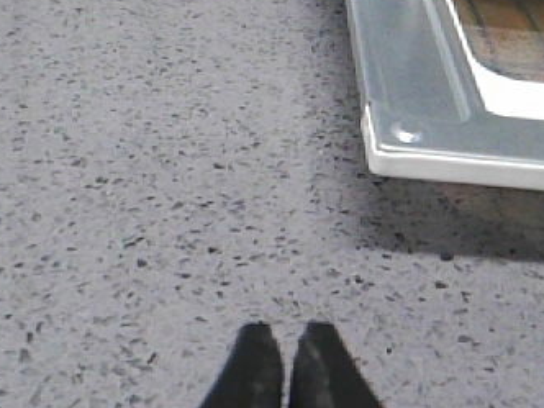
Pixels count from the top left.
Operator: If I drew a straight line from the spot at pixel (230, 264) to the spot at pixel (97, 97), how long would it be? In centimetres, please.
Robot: 8.1 cm.
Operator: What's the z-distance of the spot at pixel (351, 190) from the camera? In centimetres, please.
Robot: 22.0 cm.
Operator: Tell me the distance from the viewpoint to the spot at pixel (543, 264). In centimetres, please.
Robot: 20.4 cm.
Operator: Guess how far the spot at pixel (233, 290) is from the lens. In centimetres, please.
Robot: 18.8 cm.
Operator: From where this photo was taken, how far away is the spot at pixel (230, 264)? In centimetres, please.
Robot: 19.4 cm.
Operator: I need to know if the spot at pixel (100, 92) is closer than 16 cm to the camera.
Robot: No.
